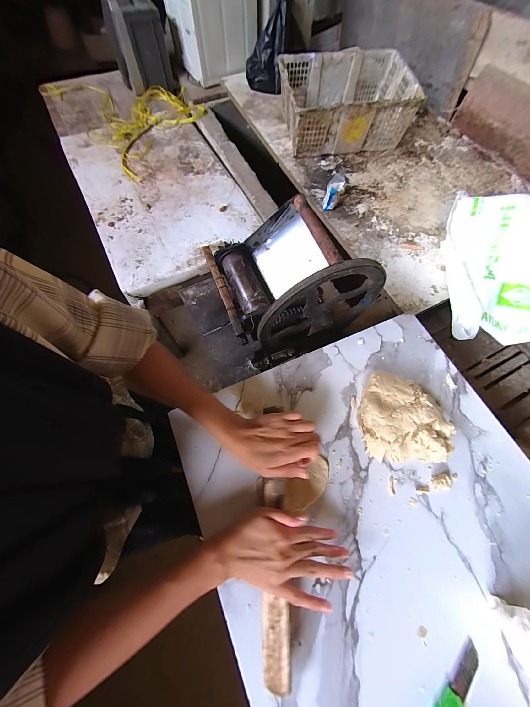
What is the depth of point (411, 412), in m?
0.340
